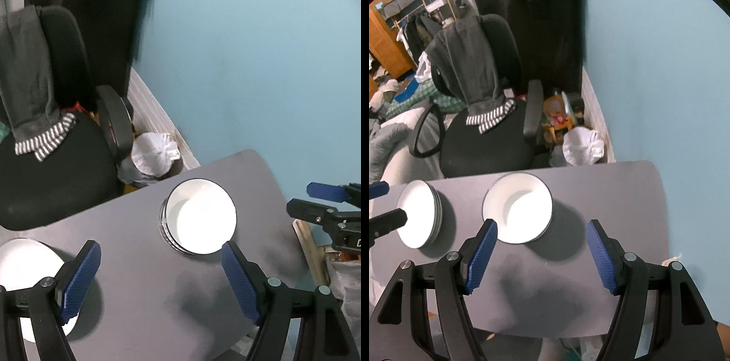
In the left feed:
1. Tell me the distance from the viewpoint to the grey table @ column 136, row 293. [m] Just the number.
0.271
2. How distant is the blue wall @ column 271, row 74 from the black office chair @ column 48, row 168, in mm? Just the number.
678
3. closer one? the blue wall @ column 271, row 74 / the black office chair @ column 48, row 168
blue wall
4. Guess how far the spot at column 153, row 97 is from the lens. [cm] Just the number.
85.1
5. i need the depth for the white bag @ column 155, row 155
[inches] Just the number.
30.7
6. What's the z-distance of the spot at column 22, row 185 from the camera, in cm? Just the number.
45.7
